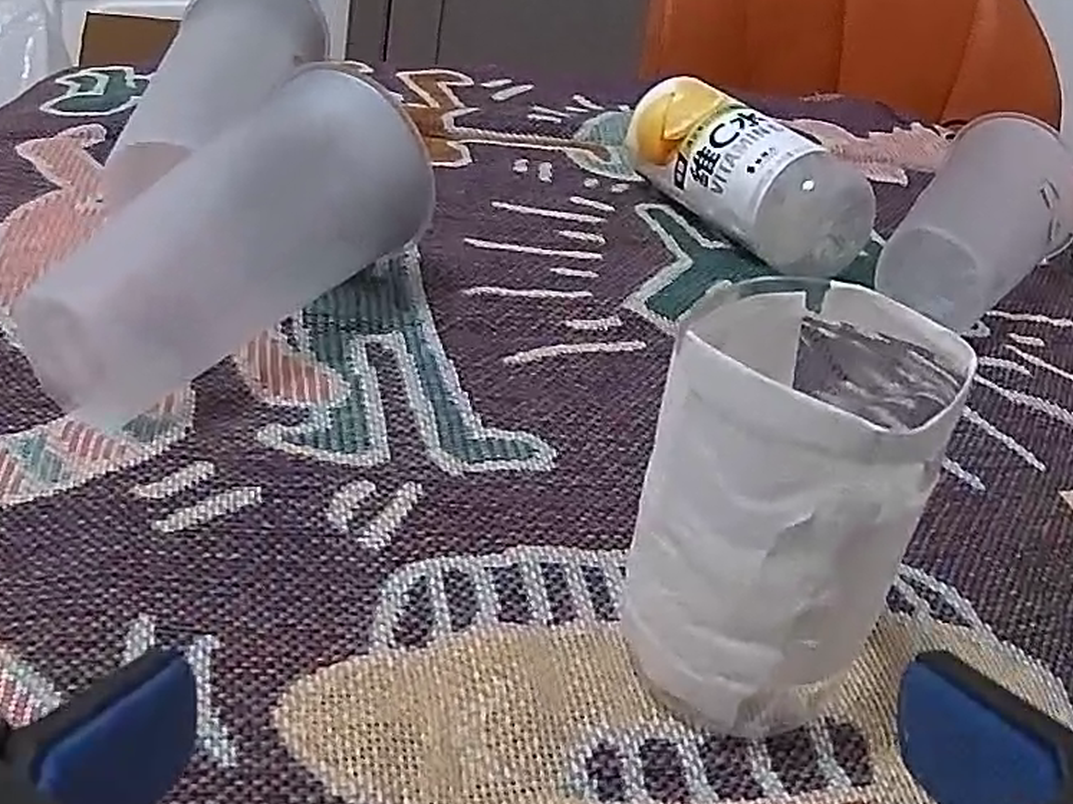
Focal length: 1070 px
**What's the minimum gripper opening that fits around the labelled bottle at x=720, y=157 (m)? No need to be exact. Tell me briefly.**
0.06 m

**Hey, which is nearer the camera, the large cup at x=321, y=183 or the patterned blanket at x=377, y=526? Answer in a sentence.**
The nearer one is the patterned blanket.

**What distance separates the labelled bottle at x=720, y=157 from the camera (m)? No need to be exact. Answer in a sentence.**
That's 0.50 m.

